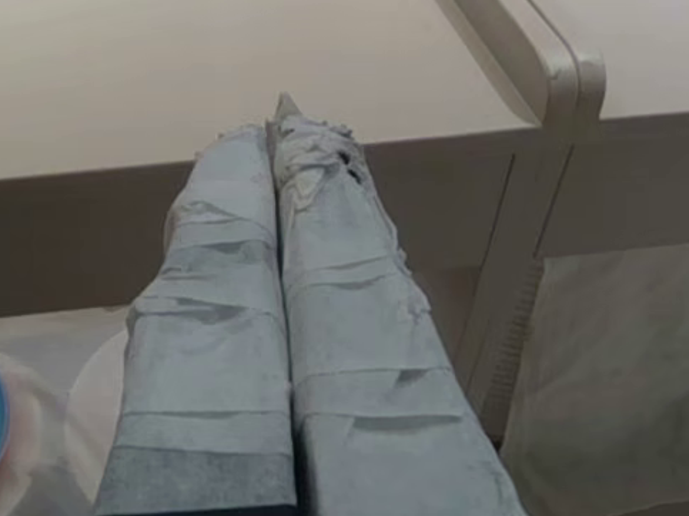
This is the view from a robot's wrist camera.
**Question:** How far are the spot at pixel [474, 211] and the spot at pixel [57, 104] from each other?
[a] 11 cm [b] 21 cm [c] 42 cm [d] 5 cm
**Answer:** [b]

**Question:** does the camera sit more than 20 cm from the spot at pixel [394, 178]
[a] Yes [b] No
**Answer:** [a]

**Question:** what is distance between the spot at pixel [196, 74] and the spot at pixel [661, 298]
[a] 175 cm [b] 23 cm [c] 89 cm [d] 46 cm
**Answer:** [d]

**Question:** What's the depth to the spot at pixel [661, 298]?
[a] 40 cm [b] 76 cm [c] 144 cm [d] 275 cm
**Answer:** [b]

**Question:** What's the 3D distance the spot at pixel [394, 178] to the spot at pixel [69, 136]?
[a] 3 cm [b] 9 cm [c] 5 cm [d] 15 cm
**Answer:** [d]

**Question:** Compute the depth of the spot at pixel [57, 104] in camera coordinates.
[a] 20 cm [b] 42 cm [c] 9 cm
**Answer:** [b]

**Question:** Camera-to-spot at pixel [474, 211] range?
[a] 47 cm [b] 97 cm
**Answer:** [a]

